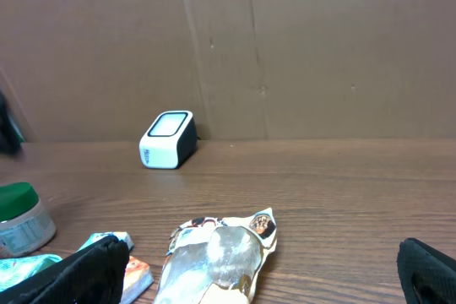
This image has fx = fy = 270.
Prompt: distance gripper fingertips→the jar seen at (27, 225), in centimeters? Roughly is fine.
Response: 43 cm away.

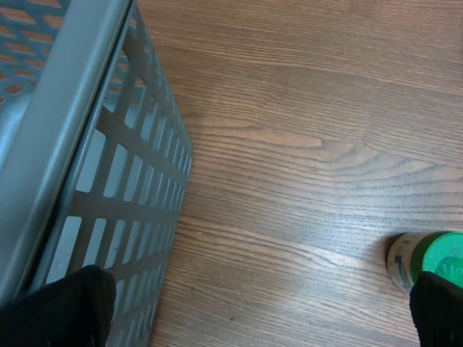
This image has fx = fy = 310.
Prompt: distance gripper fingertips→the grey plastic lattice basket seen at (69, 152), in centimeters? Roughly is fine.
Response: 6 cm away.

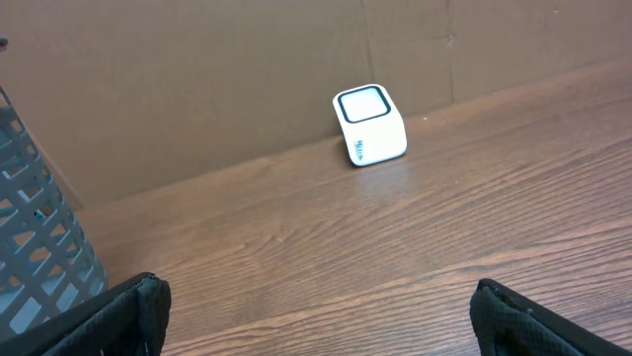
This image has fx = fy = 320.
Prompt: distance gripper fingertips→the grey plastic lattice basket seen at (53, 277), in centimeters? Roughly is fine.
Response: 29 cm away.

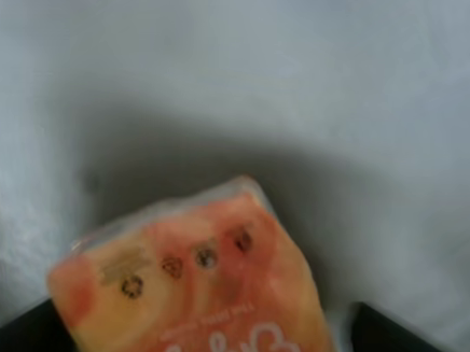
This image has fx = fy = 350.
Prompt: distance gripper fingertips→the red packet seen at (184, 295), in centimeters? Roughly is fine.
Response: 3 cm away.

